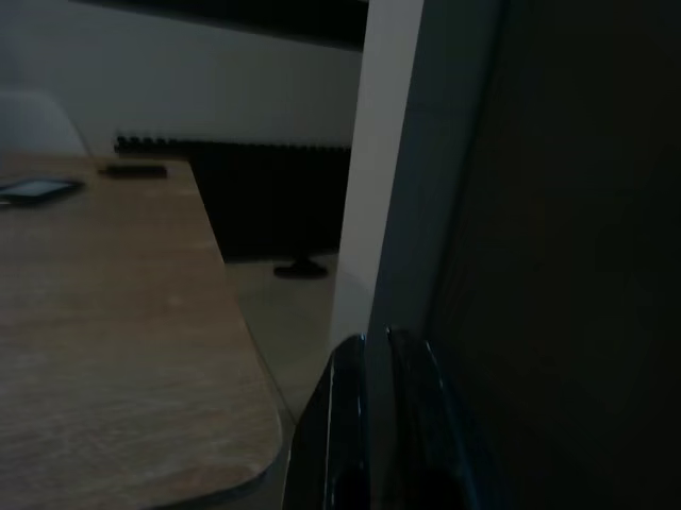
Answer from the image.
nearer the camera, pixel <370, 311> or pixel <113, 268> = pixel <113, 268>
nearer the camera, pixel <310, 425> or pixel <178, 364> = pixel <310, 425>
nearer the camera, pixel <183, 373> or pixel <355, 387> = pixel <355, 387>
